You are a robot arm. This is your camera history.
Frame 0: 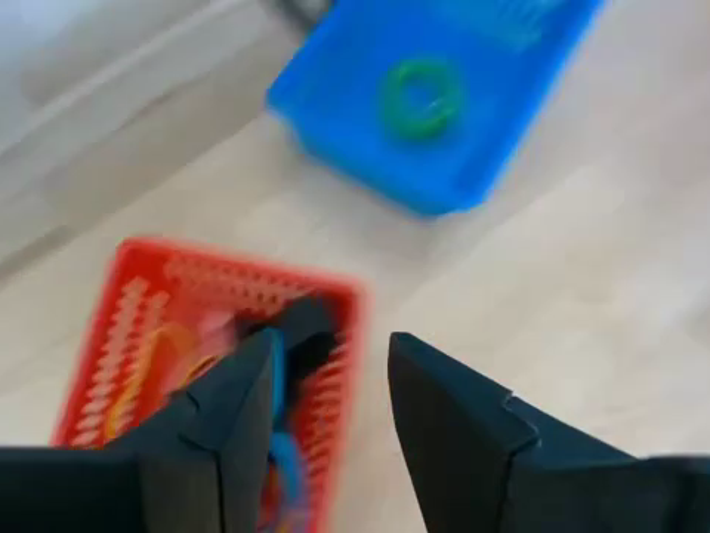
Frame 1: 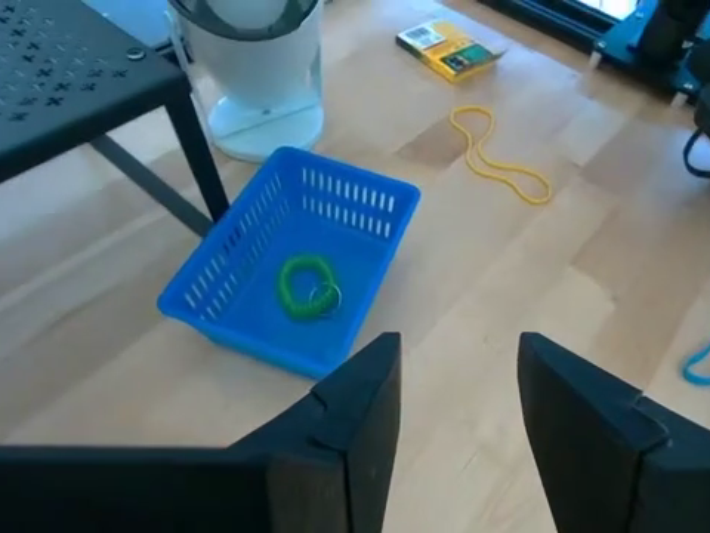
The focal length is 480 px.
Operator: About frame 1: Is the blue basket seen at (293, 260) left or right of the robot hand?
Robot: left
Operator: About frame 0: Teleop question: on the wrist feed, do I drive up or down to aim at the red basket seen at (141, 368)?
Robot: down
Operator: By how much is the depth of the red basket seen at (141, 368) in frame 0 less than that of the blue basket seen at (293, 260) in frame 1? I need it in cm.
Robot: 10.7
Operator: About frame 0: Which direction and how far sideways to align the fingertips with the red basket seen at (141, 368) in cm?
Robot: left by 8.4
